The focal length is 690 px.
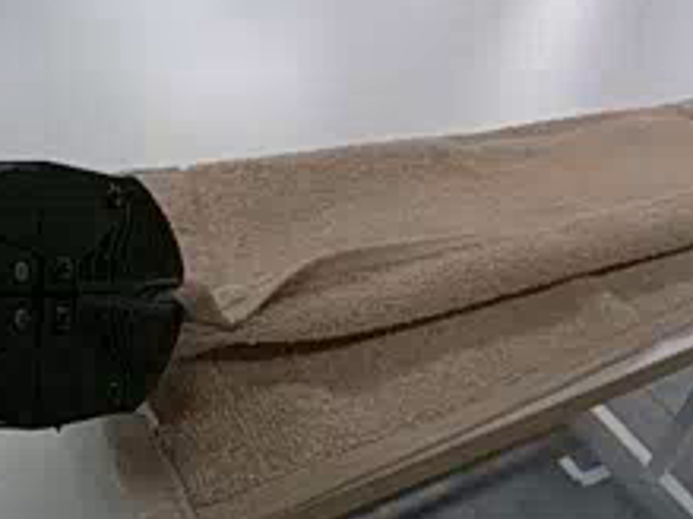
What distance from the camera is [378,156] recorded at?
1.126 ft

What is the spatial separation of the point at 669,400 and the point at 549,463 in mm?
314

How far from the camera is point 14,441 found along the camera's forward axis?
0.207 meters

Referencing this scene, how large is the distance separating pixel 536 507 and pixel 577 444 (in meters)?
0.173

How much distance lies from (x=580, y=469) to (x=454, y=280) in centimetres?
103.7

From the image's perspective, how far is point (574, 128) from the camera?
415 millimetres

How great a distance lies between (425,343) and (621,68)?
0.391 metres

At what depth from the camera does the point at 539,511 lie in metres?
1.096

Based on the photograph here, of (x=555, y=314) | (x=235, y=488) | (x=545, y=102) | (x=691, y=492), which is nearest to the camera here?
(x=235, y=488)

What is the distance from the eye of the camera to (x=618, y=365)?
259mm

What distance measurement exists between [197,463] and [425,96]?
307 millimetres

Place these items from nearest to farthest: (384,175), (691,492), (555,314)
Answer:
(555,314)
(384,175)
(691,492)

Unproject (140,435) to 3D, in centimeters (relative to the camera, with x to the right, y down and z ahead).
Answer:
(-6.2, 5.4, 21.2)

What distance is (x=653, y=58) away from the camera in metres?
0.571

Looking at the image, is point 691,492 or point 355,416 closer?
point 355,416

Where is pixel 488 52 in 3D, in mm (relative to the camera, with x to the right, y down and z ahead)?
(110, -159, 527)

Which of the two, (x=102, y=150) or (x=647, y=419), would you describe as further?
(x=647, y=419)

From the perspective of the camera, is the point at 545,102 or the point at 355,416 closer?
the point at 355,416

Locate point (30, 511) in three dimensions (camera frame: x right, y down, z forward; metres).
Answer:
(-0.085, 0.068, 0.189)

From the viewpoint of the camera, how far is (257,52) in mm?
468

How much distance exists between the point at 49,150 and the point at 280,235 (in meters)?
0.127

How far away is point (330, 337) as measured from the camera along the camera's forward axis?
0.823ft

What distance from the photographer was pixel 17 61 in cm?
41.3
